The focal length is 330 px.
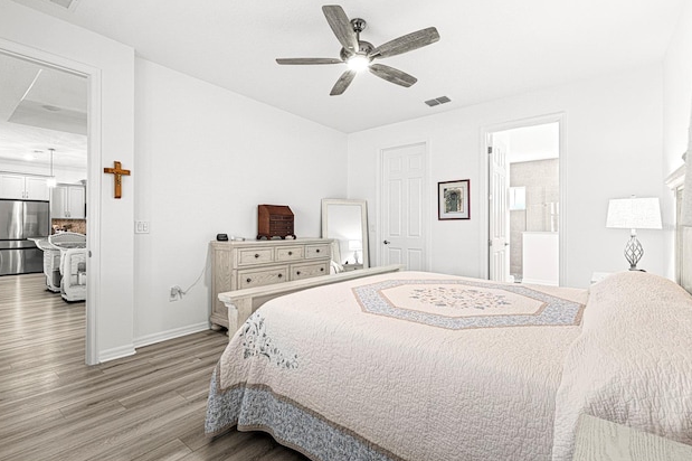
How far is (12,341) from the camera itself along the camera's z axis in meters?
3.07

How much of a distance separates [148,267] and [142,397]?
1.34 meters

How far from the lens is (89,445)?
168 cm

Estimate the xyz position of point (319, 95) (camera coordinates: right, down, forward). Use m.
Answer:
(-0.31, -1.56, 3.87)

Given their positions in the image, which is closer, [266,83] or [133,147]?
[133,147]

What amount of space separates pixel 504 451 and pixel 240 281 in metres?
2.81

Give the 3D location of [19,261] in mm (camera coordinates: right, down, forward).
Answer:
(-6988, 657, 7159)

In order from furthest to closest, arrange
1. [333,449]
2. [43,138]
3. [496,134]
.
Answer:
[43,138] > [496,134] > [333,449]

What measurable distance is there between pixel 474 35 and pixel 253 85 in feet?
7.35

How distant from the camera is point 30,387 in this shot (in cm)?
225

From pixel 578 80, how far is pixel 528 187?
3.47 meters

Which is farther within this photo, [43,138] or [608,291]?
[43,138]

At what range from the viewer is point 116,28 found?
8.42ft

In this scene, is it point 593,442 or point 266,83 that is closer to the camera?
point 593,442

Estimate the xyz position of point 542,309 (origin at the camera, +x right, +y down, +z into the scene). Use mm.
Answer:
(961, 385, 1641)

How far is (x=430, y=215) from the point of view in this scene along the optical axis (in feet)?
15.0

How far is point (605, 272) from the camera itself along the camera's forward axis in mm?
3286

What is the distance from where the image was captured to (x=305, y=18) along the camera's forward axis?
7.89ft

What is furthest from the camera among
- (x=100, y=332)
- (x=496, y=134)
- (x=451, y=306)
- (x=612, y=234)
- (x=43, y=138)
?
(x=43, y=138)

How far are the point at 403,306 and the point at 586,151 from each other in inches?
119

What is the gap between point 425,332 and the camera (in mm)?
1293

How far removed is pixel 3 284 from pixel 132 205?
528 cm

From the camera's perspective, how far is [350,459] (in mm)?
1317
